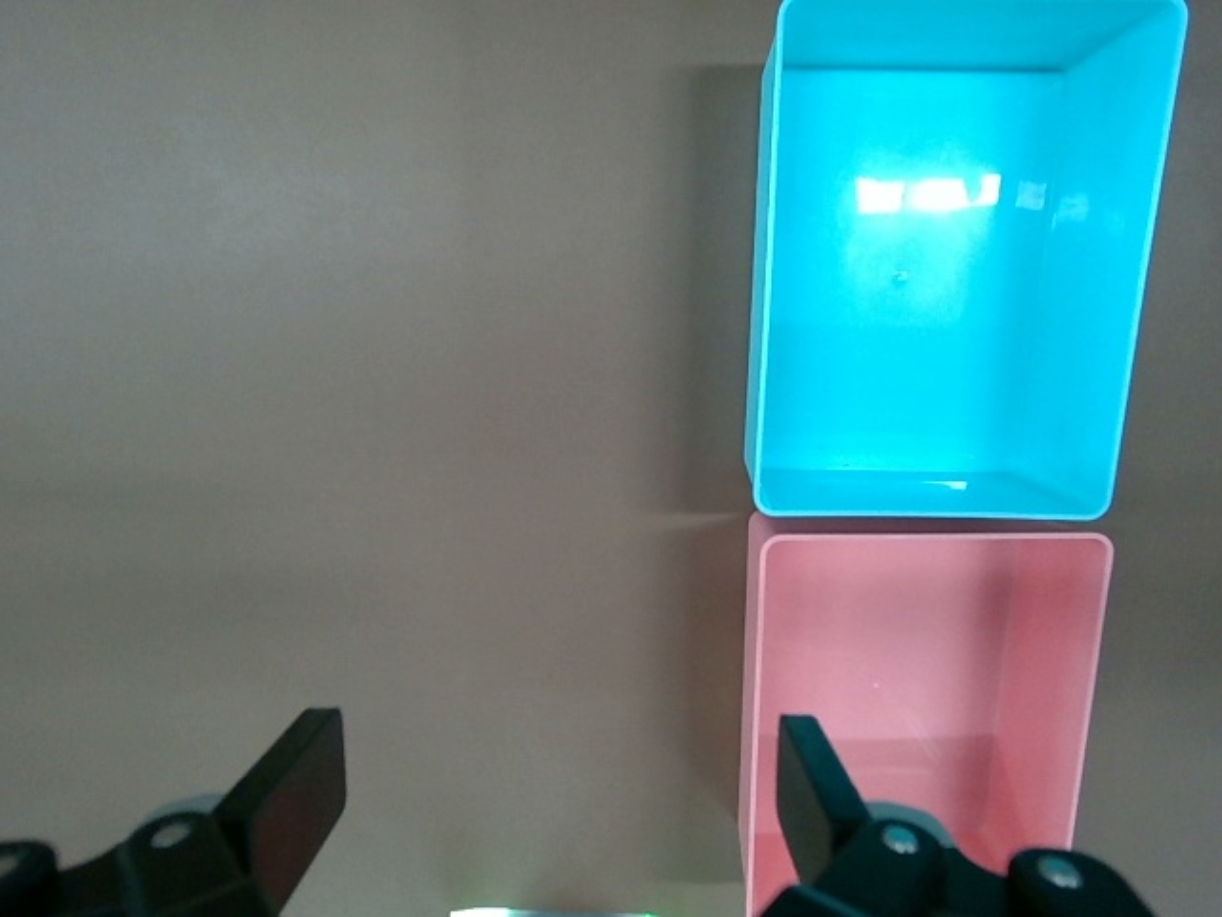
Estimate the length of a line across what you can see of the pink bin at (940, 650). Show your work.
Actual size ≈ 24.9 cm
Opposite edges: (743, 713), (1086, 731)
Size in pixels = √((1086 − 743)² + (731 − 713)²) = 343 px
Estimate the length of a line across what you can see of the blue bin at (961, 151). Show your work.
Actual size ≈ 24.6 cm
Opposite edges: (757, 247), (1146, 266)
Size in pixels = √((1146 − 757)² + (266 − 247)²) = 389 px
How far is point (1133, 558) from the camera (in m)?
0.60
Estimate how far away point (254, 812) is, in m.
0.11
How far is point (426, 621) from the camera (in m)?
0.62
